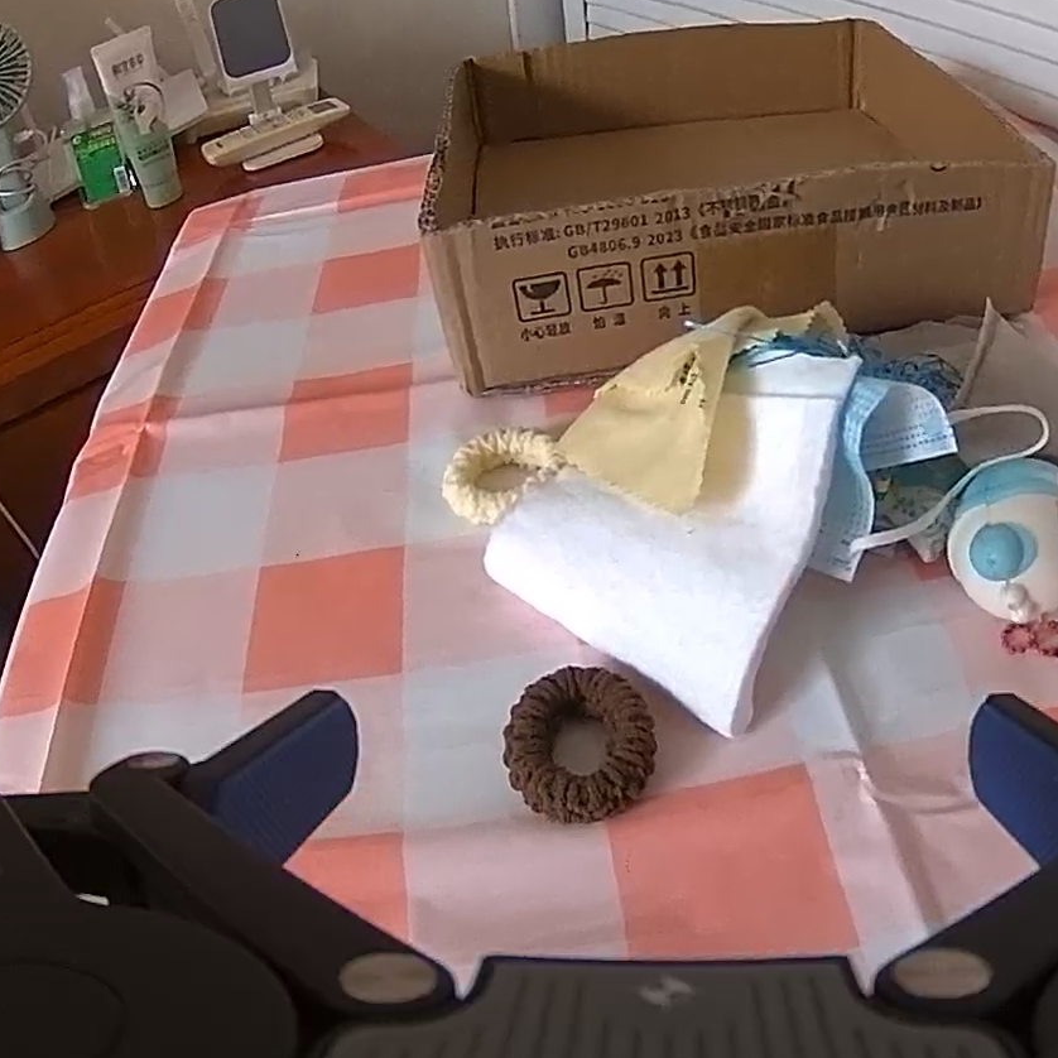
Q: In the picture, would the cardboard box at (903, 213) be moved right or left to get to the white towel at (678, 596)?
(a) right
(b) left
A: b
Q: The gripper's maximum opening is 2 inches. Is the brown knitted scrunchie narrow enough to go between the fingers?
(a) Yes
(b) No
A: a
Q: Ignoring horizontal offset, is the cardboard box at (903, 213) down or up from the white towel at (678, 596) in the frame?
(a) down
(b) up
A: b
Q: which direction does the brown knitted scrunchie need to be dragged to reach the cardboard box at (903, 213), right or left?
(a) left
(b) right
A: b
